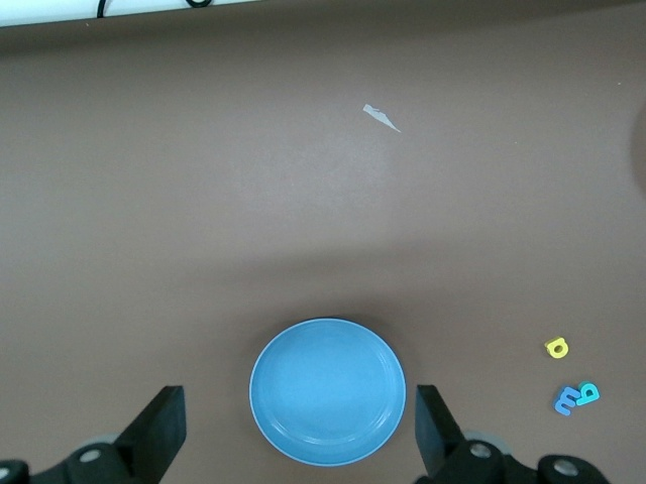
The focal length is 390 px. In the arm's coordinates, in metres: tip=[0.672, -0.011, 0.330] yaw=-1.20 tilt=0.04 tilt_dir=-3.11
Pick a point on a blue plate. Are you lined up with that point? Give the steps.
Blue plate: pixel (328, 385)
Where the gripper would land: (322, 260)
Offset right in the image ~ 0.005 m
Offset up in the image ~ -0.167 m
Image right, in the arm's axes = (cos(yaw), sin(yaw)) = (cos(-1.20), sin(-1.20)) = (0.362, -0.932)
Image up, in the arm's axes = (-sin(yaw), cos(yaw)) = (0.932, 0.362)
Move = offset right * image right + offset up * image up = 0.005 * (0.362, -0.932) + (-0.167) * (0.932, 0.362) = (-0.154, -0.065) m
Target = tip + move = (0.672, -0.011) + (-0.154, -0.065) = (0.518, -0.076) m
Length of the move = sqrt((-0.154)**2 + (-0.065)**2) = 0.167 m
Lined up (within 0.02 m)? 0.167 >= 0.02, so no
